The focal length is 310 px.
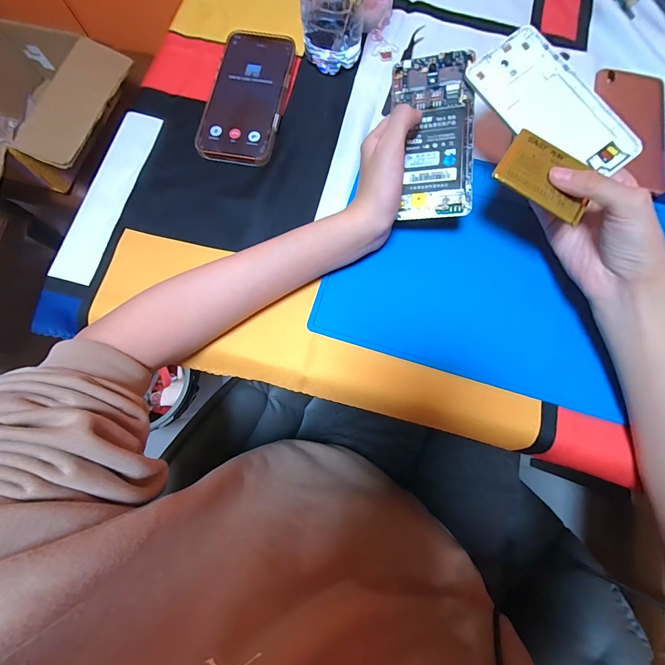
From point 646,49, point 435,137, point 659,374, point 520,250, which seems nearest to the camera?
point 659,374

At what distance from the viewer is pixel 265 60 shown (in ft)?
1.17

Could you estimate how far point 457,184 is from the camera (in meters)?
0.28

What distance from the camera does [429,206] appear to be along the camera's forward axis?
0.926 feet

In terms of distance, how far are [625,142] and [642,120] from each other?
0.479 feet

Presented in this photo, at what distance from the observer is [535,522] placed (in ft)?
1.73

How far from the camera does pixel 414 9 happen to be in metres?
0.39

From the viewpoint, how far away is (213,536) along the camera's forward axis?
25.9 cm

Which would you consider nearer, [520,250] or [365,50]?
[520,250]

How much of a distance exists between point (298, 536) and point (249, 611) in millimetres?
108

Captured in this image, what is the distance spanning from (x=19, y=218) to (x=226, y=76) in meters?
0.71

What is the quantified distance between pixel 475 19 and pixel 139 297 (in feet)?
1.66

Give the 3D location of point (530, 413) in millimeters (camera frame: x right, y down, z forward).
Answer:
(173, 71, 276)

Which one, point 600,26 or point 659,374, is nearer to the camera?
point 659,374

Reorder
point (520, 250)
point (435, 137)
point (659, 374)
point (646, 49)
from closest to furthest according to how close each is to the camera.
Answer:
point (659, 374)
point (435, 137)
point (520, 250)
point (646, 49)

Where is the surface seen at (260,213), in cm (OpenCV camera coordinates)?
(-7.5, -12.5, 33.1)

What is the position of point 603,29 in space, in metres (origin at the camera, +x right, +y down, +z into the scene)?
(0.322, -0.360, 0.374)

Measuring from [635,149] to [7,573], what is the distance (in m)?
0.47

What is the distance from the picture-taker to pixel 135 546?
169mm

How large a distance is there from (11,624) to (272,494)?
23.5 centimetres

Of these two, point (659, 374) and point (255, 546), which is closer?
point (659, 374)

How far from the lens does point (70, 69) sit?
23.52 inches

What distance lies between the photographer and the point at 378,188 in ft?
0.84
